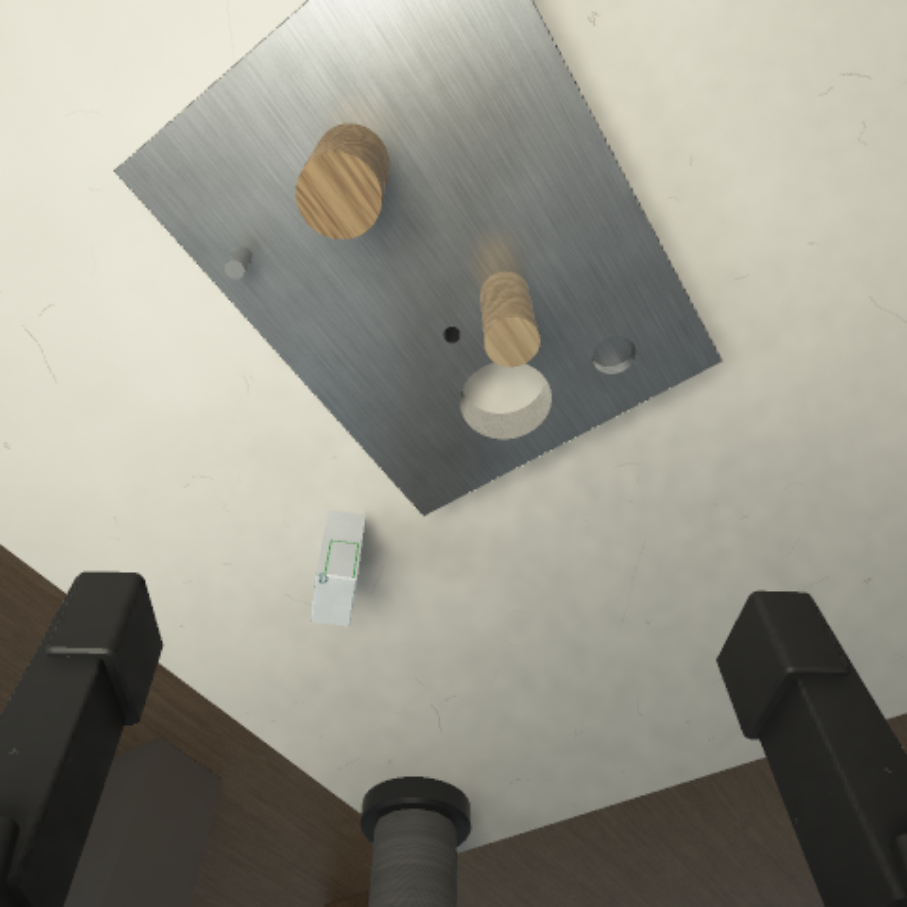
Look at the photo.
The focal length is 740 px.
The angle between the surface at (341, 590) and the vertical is 90°.
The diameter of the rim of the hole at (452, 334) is 0.8 cm.
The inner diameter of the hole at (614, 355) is 1.9 cm.
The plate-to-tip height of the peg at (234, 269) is 1.6 cm.
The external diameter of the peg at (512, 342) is 2.2 cm.
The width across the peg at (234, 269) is 0.8 cm.
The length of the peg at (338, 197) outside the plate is 4.4 cm.
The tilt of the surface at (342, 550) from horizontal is 90°.
